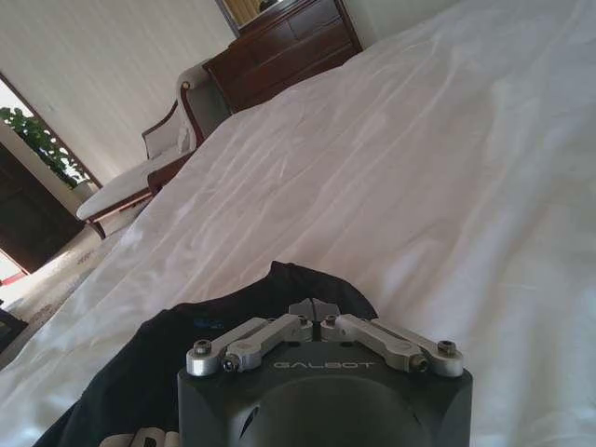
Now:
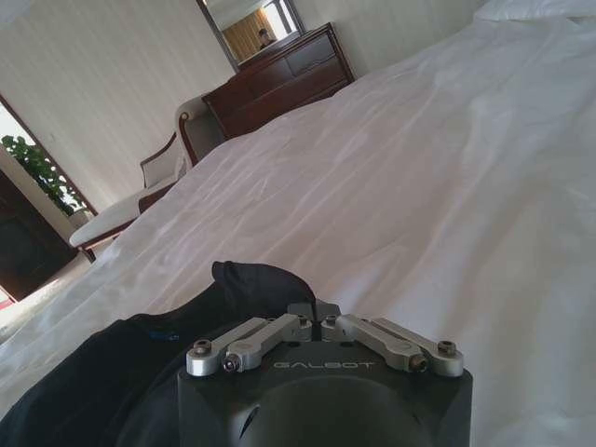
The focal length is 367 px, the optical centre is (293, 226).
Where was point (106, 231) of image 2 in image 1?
[112, 204]
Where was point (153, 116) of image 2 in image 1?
[152, 85]
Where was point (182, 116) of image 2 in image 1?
[183, 86]
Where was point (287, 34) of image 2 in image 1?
out of view
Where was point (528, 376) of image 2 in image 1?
[560, 371]
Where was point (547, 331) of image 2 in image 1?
[576, 330]
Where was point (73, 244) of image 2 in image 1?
[80, 217]
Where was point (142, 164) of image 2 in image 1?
[144, 134]
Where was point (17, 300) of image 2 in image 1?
[29, 272]
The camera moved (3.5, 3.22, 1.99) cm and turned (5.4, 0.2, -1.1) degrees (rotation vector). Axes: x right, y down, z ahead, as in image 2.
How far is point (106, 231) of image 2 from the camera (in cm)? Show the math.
In image 1: (112, 204)
Lens distortion: small
With the camera's turn undone = (112, 204) rotated by (-5.4, -0.2, 1.1) degrees = (111, 235)
Shift in x = 111 − 106 = 5 px, too small to triangulate
Depth by eye ≈ 327.9 cm
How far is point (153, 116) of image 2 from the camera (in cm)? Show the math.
In image 1: (152, 85)
Lens distortion: small
With the camera's turn undone = (152, 85) rotated by (-5.4, -0.2, 1.1) degrees = (157, 121)
Shift in y = 121 − 116 = 5 px, too small to triangulate
Depth by eye ≈ 350.3 cm
